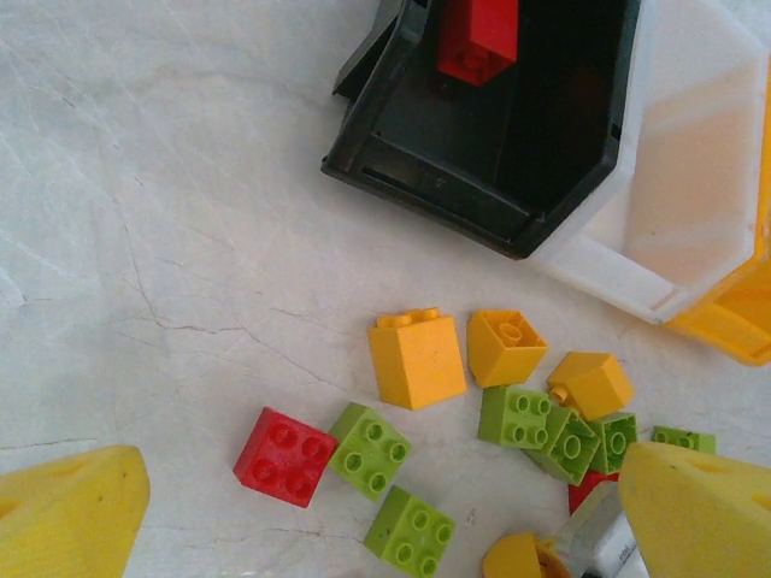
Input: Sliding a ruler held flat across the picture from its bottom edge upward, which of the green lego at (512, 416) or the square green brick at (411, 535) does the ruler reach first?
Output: the square green brick
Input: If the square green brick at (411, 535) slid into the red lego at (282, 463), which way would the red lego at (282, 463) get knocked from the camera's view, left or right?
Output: left
